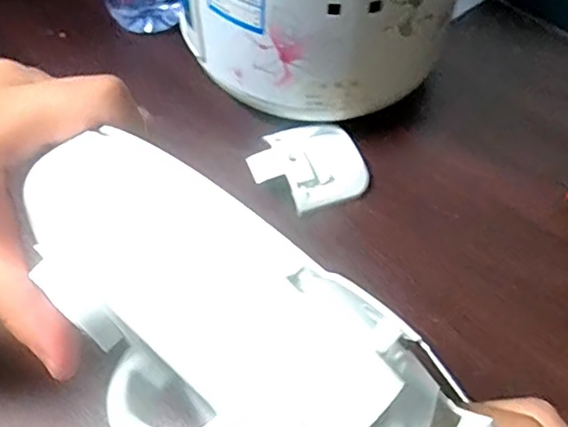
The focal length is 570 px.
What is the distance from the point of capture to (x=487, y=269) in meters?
0.385

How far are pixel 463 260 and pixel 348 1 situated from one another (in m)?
0.186

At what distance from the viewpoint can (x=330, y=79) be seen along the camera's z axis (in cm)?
38.3

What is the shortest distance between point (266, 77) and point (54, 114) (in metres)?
0.235

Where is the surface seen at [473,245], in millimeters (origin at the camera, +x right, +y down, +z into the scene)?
(132, 22, 394)

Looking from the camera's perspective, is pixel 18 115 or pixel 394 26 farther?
pixel 394 26

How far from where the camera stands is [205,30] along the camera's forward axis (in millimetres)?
398

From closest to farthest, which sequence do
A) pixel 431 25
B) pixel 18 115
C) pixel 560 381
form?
pixel 18 115 < pixel 560 381 < pixel 431 25

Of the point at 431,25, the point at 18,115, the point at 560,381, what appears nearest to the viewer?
the point at 18,115

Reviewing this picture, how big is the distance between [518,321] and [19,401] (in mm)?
307

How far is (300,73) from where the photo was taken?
381 mm

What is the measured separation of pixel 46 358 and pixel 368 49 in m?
0.269

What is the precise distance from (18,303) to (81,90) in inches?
2.98

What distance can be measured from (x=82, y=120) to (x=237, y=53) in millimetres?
226

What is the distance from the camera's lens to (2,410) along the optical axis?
1.049 feet

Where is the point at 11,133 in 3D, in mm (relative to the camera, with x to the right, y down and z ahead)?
(-84, -25, 176)

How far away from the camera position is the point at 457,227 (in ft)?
1.311

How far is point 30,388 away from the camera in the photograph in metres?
0.327

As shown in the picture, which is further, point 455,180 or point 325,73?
point 455,180

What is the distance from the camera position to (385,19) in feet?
1.146

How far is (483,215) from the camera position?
0.406m

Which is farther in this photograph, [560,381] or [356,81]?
[356,81]

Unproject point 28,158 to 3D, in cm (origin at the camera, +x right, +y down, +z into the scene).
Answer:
(-8.2, -1.8, 18.2)
